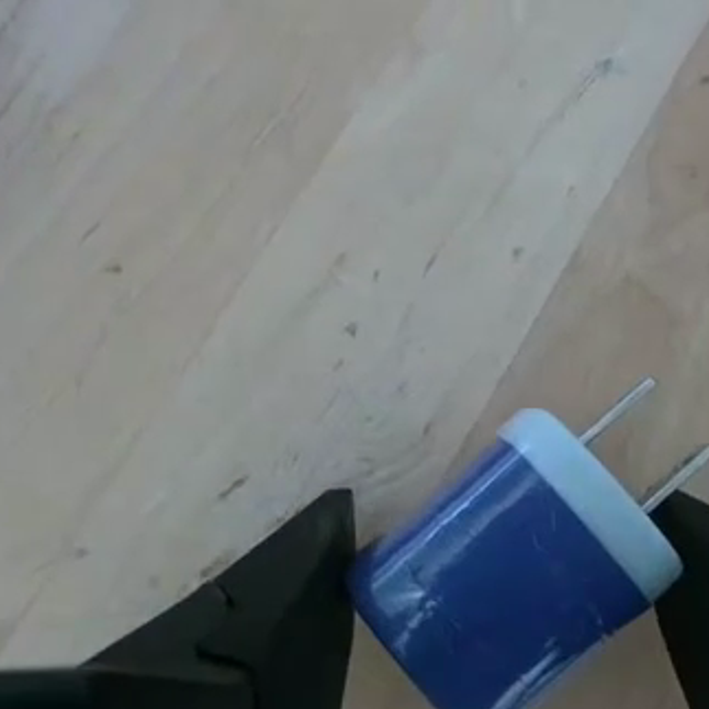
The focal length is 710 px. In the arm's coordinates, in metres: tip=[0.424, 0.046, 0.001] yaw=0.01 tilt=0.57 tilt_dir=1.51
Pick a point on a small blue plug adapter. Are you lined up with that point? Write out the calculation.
Small blue plug adapter: pixel (497, 580)
Where the gripper would land: (497, 513)
Error right in the image: about -0.004 m
Error up in the image: about -0.009 m
Image right, in the arm's axes = (cos(yaw), sin(yaw)) = (cos(0.01), sin(0.01)) = (1.000, 0.010)
Image up, in the arm's axes = (-sin(yaw), cos(yaw)) = (-0.010, 1.000)
Move = error right * image right + error up * image up = -0.004 * (1.000, 0.010) + (-0.009) * (-0.010, 1.000) = (-0.004, -0.009) m
Goal = tip + move = (0.424, 0.046) + (-0.004, -0.009) = (0.420, 0.037) m
Distance to move = sqrt((-0.004)^2 + (-0.009)^2) = 0.010 m
Lined up (within 0.02 m)? 0.010 < 0.02, so yes
